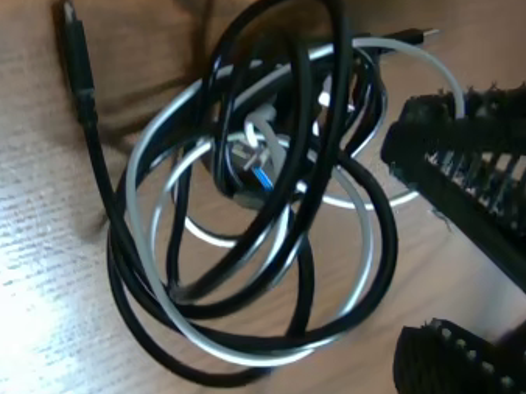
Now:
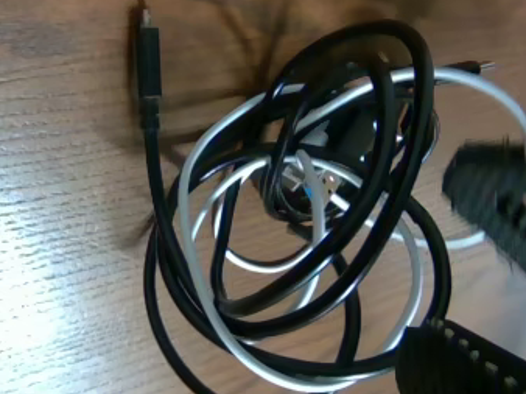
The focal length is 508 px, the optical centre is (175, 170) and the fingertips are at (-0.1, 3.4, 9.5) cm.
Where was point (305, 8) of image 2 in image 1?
out of view
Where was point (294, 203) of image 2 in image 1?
[247, 180]
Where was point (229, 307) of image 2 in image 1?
[180, 294]
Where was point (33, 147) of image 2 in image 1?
out of view
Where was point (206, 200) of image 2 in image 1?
[161, 189]
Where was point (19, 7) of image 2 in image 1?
out of view
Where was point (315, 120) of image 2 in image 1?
[252, 95]
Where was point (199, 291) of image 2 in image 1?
[152, 282]
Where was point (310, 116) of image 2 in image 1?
[247, 91]
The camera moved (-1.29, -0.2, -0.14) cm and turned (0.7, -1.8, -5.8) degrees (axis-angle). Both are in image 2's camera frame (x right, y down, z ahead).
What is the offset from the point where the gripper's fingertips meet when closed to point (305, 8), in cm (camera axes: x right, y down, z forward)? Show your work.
Same point in image 1: out of view, so can't triangulate
Depth by eye ≈ 18.9 cm
Right of the camera = (x - centre x) * depth / focal length = (305 - 175) * 18.9 / 508 = 4.8 cm
Down from the camera = (y - centre y) * depth / focal length = (8 - 170) * 18.9 / 508 = -6.0 cm
Offset = (right, down, depth) - fingertips = (4.8, -6.0, 18.9) - (-0.1, 3.4, 9.5) = (4.9, -9.4, 9.4) cm
Would the fingertips close on that exact spot? no
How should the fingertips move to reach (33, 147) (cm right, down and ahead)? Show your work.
Same point in image 1: out of view, so can't triangulate
Depth by eye ≈ 15.9 cm
Right of the camera = (x - centre x) * depth / focal length = (33 - 175) * 15.9 / 508 = -4.4 cm
Down from the camera = (y - centre y) * depth / focal length = (147 - 170) * 15.9 / 508 = -0.7 cm
Offset = (right, down, depth) - fingertips = (-4.4, -0.7, 15.9) - (-0.1, 3.4, 9.5) = (-4.3, -4.1, 6.4) cm
Would the fingertips close on that exact spot? no
